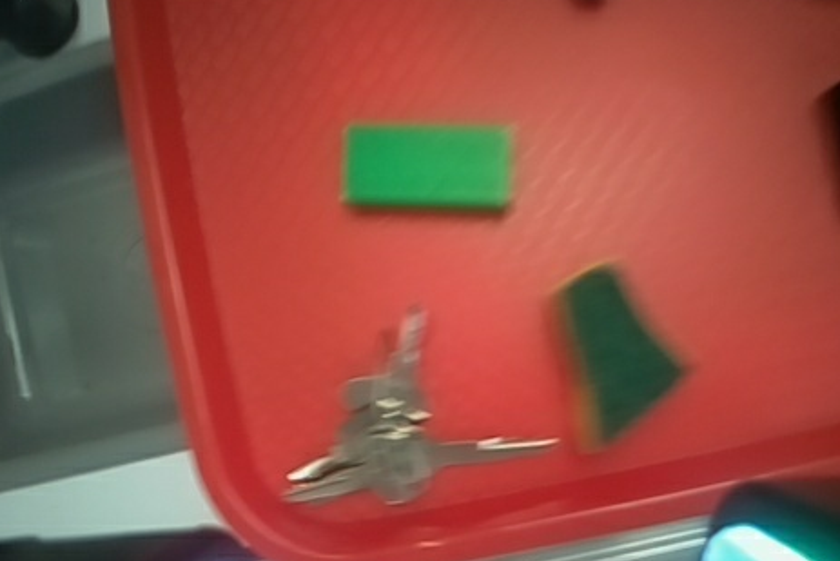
(1) From this photo, how wide is the green block at pixel 400,164?
Solution: roughly 3.2cm
(2) Camera-to-green block at pixel 400,164 range?
Solution: roughly 23.6cm
(3) Quick question, how long is the green block at pixel 400,164?
Solution: roughly 6.6cm
